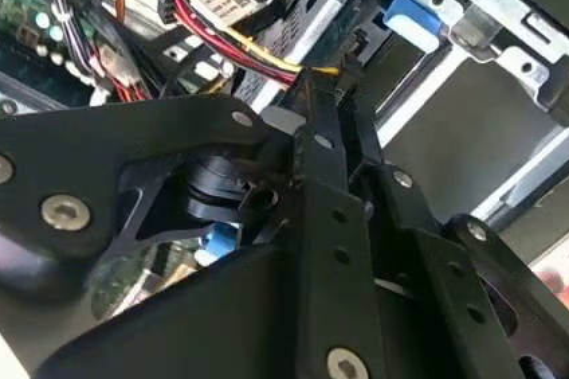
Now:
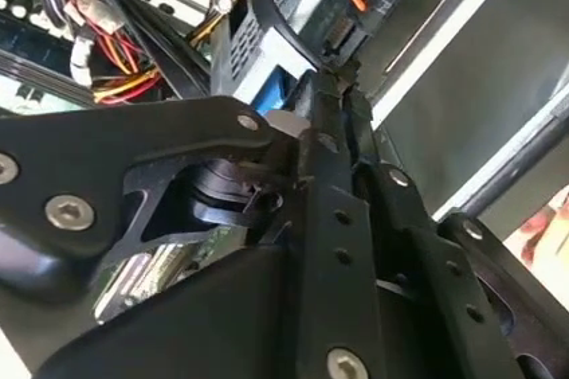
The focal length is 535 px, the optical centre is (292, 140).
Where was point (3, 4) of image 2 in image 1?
[44, 52]
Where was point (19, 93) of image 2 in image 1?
hidden
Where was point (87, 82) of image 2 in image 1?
hidden
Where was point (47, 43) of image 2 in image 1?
[76, 89]
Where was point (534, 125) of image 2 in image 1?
[485, 209]
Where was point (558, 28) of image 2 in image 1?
[526, 118]
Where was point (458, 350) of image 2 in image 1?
on the gripper
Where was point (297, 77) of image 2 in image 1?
hidden
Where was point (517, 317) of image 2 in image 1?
on the gripper
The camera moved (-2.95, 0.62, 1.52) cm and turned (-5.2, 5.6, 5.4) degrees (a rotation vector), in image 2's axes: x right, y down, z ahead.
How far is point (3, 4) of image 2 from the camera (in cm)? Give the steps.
Match in image 1: (44, 52)
Lens distortion: small
Corrected for the turn = (44, 52) rotated by (5.2, -5.6, -5.4) degrees = (-38, 23)
Shift in x = -38 - 3 = -41 px
Pixels from centre = -38 - 292 = -330 px
Depth = (focal length * move right - pixels from centre * move ahead) / shift = (535 * (-2.95) - (-330) * 1.52) / (-41) = (-1578.25 - (-501.6)) / (-41) = -1076.65 / (-41) = 26.3 cm
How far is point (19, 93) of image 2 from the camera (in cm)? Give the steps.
Match in image 1: hidden, so can't triangulate
Depth ≈ 30.1 cm
